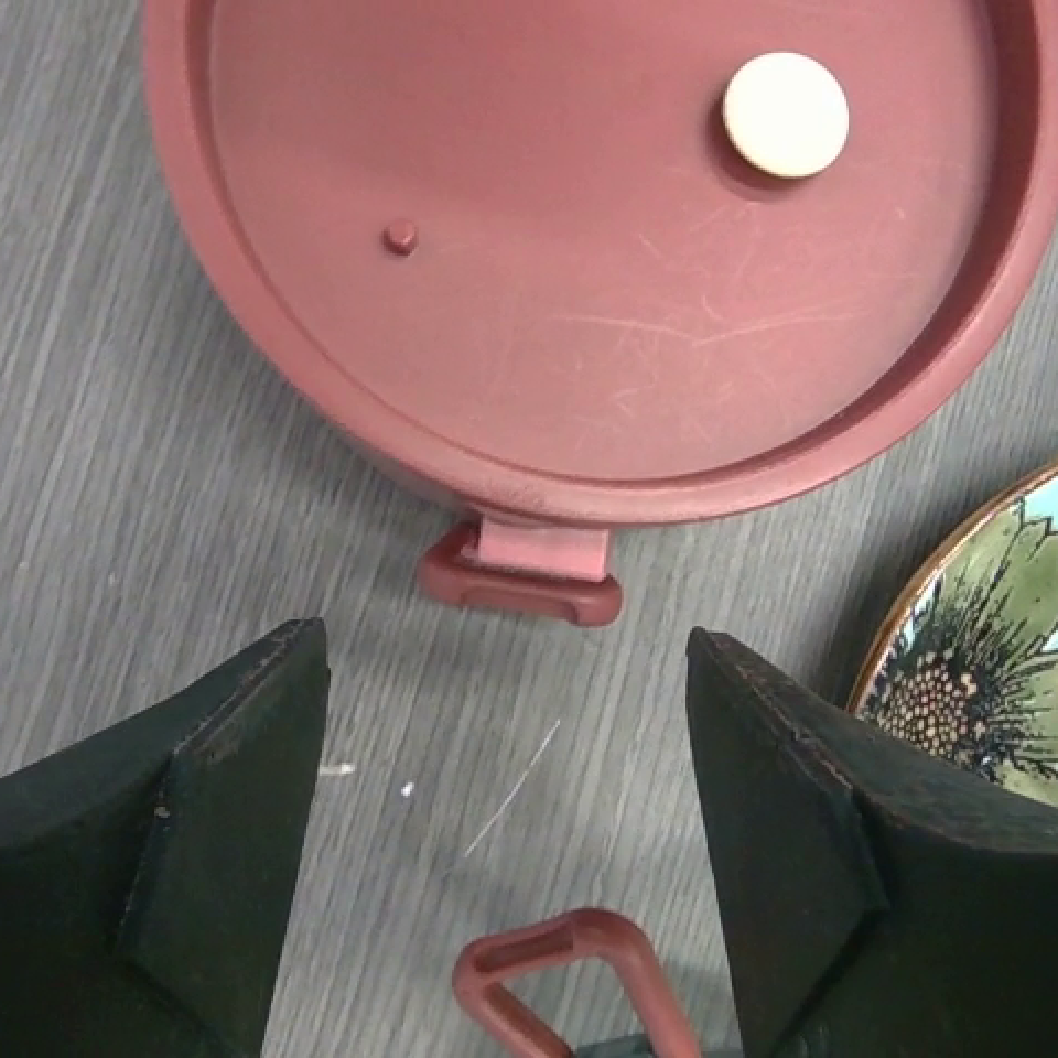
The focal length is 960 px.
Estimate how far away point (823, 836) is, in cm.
8.4
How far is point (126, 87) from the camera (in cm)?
21.0
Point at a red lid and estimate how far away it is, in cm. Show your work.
Position in the image: (629, 331)
Opposite edges: (203, 262), (1037, 262)
Size in pixels = 1037 − 203 = 834 px
Actual size ≈ 12.9 cm
Depth = focal length × actual size ÷ size in pixels = 960 × 12.9 ÷ 834 = 14.8 cm
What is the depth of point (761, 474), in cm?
14.4
